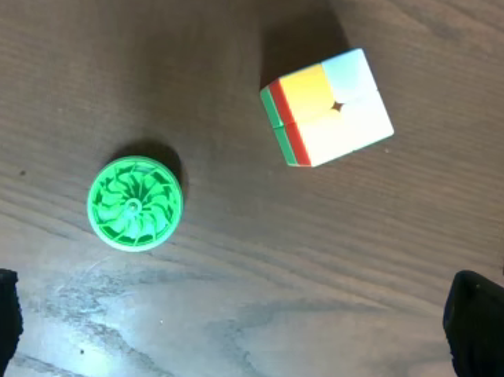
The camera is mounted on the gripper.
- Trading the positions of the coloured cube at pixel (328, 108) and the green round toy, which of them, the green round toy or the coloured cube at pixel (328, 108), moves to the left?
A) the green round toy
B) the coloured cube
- B)
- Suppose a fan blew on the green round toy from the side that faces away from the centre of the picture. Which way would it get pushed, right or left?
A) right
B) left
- A)
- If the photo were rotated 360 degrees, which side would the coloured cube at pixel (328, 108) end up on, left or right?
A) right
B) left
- A)
